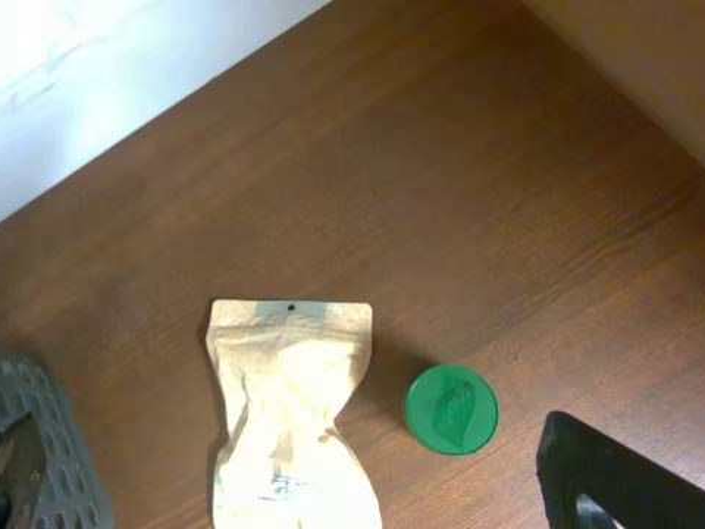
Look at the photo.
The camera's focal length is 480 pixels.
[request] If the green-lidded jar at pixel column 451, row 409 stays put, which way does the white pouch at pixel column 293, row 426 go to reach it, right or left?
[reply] Right
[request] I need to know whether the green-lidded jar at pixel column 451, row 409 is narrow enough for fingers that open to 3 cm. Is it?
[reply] No
